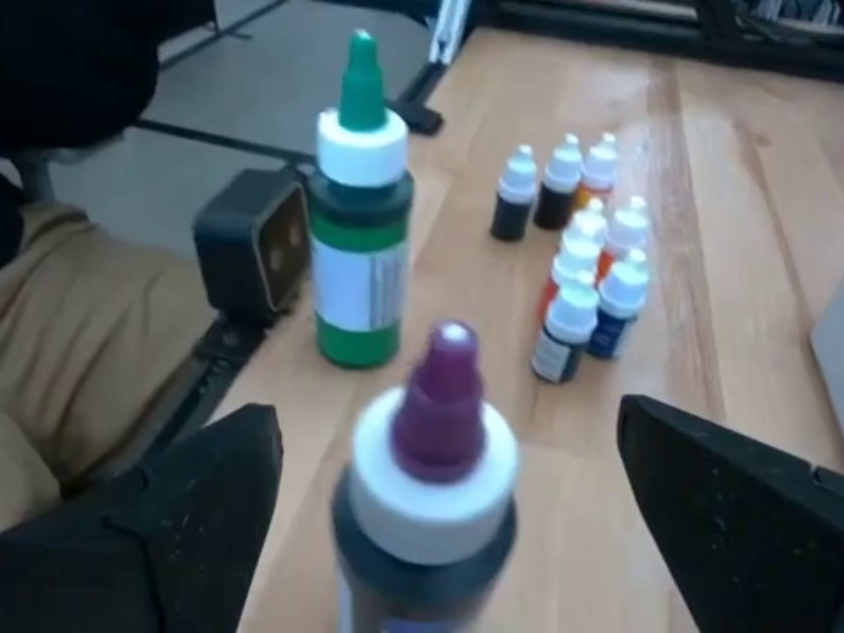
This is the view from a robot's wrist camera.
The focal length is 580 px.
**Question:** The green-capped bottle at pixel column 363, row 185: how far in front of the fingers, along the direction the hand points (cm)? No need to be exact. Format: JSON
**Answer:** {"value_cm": 8}

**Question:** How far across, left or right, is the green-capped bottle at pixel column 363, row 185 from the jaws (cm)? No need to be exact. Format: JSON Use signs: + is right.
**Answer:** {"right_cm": -2}

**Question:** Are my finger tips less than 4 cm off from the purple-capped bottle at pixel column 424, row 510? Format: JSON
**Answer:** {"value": true}

